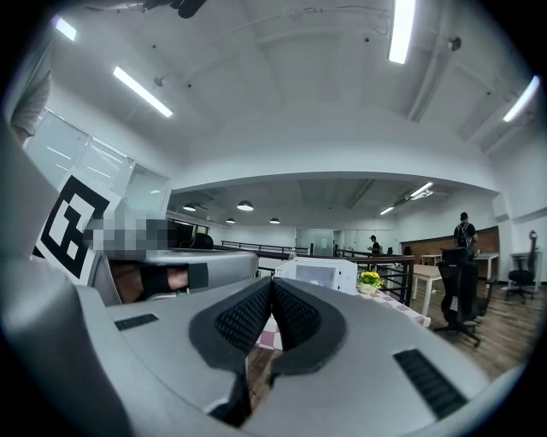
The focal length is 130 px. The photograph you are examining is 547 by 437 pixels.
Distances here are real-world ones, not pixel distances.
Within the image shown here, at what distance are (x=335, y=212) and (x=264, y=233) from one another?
354.1cm

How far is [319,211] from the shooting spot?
19.499 feet

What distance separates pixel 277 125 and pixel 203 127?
1886 millimetres

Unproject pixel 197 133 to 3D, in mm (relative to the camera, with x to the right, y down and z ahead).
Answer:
(-1977, -2182, 2705)

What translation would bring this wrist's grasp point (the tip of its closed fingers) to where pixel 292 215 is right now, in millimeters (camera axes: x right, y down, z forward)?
(935, -166, 6113)

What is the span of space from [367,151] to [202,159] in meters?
3.29

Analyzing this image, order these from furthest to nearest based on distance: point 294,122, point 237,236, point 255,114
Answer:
point 237,236 → point 255,114 → point 294,122

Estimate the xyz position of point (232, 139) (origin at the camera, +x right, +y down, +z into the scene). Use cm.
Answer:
(-87.7, -169.3, 247.5)

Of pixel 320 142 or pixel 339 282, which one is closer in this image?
pixel 339 282

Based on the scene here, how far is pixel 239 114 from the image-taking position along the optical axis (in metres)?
2.39

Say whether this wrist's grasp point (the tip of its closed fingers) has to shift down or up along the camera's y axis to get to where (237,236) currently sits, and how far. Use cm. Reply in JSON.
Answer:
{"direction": "down", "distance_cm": 91.8}

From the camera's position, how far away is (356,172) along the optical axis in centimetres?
159.7

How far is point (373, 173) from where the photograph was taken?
153.0 centimetres

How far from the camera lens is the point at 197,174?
8.517 feet

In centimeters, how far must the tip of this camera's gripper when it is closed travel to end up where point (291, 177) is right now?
201.7

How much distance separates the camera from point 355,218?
17.641 ft

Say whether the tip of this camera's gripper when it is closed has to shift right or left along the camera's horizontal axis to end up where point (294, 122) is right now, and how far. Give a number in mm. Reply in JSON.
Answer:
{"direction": "right", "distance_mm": 392}

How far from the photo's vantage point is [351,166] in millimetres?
1611

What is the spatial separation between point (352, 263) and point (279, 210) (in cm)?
571.6

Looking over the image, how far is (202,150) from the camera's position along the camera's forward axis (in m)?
2.77

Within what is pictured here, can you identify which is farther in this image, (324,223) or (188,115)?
(324,223)

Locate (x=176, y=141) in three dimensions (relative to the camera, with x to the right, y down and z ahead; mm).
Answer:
(-2555, -2021, 2635)

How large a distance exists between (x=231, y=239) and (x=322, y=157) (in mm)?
5844

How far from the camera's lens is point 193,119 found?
2.30m

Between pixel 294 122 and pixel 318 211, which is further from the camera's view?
pixel 318 211

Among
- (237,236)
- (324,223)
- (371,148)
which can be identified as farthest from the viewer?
(237,236)

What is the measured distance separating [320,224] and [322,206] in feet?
2.90
